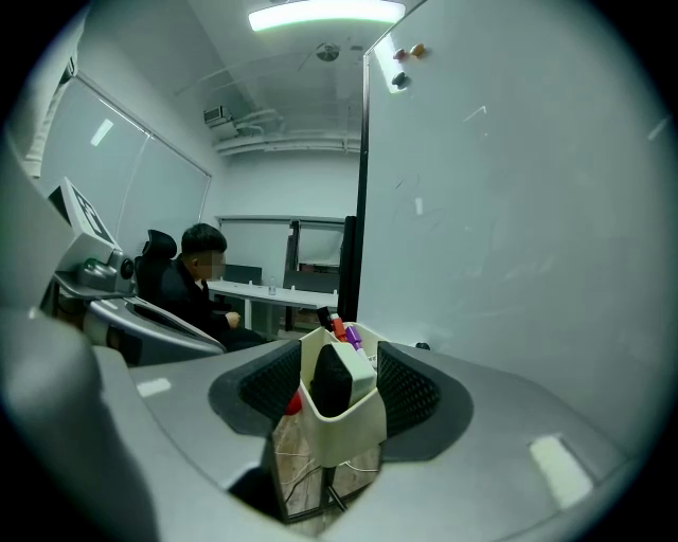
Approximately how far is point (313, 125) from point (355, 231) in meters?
2.581

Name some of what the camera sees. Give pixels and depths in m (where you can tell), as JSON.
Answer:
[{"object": "eraser", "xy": [327, 385], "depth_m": 0.108}, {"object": "whiteboard box", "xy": [345, 436]}]

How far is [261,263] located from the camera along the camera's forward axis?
224.7 centimetres

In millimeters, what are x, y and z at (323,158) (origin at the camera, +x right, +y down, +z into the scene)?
(-237, -1618, 2103)

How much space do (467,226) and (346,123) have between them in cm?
260.6

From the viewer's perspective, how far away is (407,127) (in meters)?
0.162

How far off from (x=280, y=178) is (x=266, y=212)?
556 mm

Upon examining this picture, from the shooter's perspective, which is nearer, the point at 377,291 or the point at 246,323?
the point at 377,291

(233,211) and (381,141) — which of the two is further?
(233,211)

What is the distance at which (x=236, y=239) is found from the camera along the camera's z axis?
2.263 metres

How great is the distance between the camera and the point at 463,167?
106 millimetres

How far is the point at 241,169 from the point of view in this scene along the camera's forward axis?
216.6 centimetres

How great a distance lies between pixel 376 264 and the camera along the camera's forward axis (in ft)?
0.673

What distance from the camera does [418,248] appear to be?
149 millimetres

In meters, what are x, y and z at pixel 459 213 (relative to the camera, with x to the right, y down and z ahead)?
(0.100, -0.045, 0.113)

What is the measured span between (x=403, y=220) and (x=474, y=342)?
0.137m

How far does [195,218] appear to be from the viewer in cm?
182.1

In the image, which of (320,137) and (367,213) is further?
(320,137)
